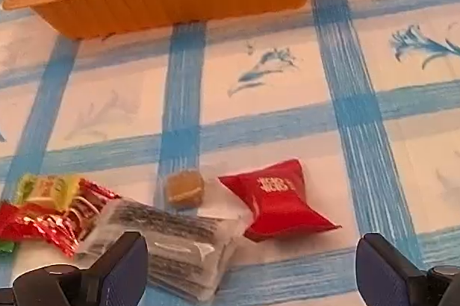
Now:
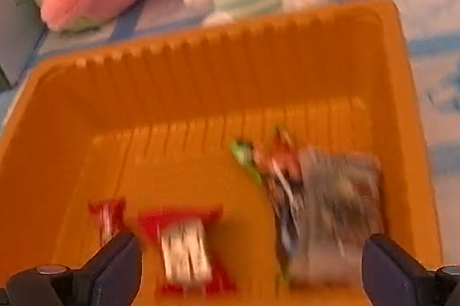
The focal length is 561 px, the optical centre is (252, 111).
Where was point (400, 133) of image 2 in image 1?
out of view
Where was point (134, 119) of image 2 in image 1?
out of view
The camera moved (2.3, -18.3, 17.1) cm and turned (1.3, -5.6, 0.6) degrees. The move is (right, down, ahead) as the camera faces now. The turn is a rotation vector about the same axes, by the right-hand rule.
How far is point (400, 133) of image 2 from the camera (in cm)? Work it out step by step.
In image 1: out of view, so can't triangulate
Depth: about 27.5 cm
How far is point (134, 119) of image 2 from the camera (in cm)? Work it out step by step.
In image 1: out of view, so can't triangulate
Depth: about 42.5 cm
